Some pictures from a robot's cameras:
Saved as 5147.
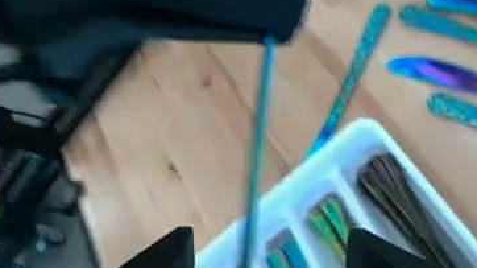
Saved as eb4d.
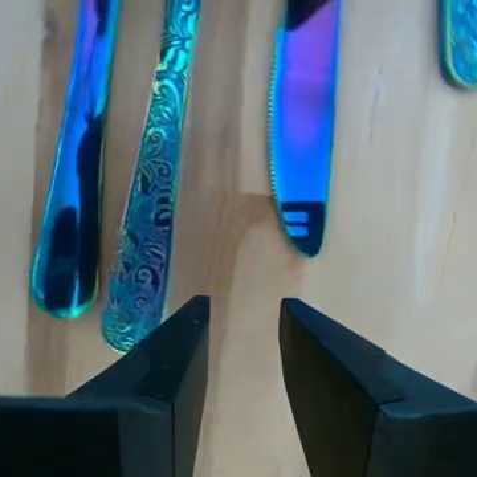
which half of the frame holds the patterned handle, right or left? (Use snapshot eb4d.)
left
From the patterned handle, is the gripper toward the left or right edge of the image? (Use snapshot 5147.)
left
